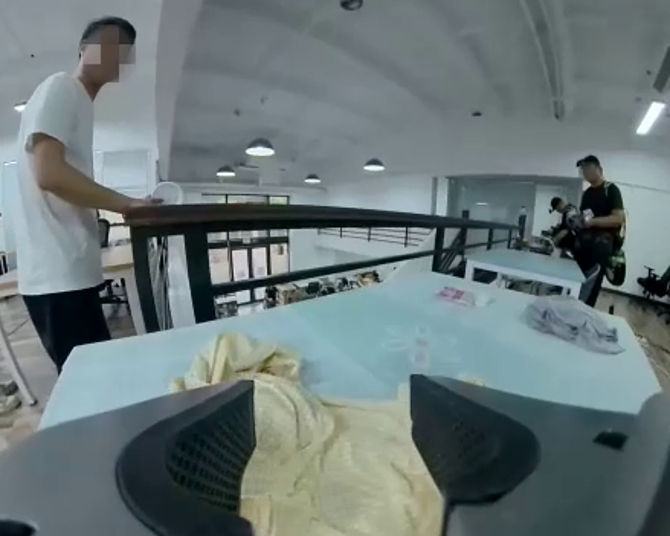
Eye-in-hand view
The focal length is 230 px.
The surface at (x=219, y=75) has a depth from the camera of 115.9in.
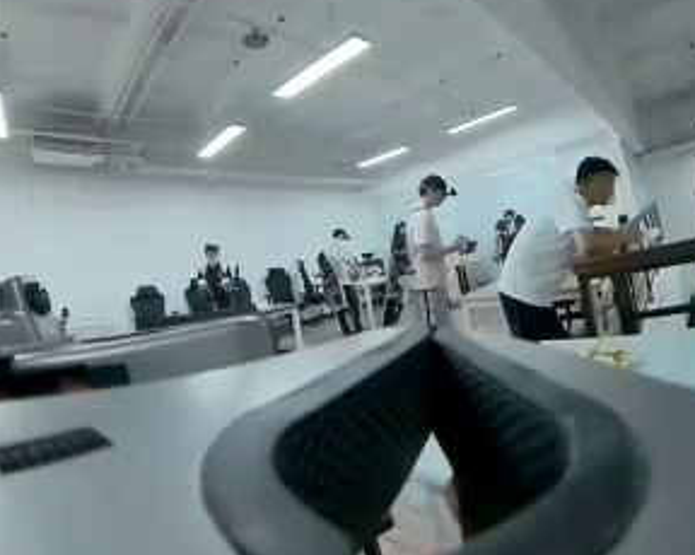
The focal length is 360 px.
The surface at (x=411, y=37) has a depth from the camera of 138.3in.
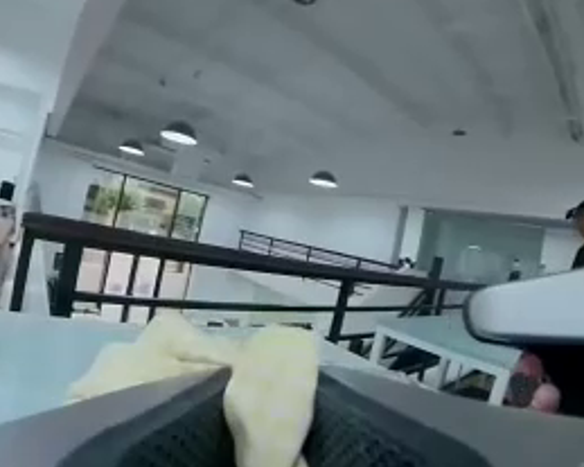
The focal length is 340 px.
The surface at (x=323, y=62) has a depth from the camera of 169.1in.
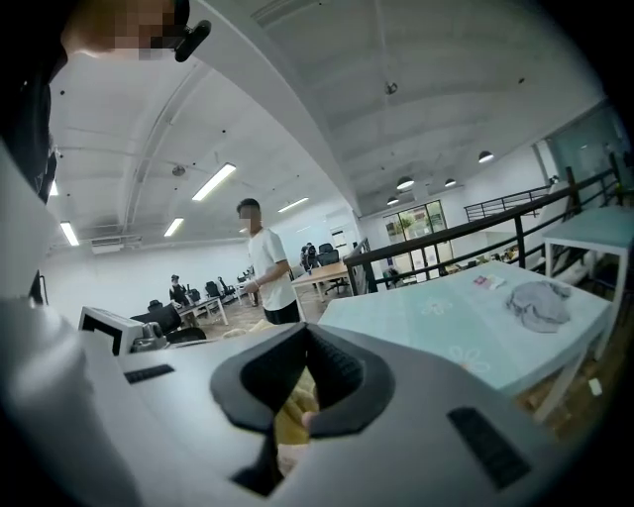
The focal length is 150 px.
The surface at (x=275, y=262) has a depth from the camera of 45.9in.
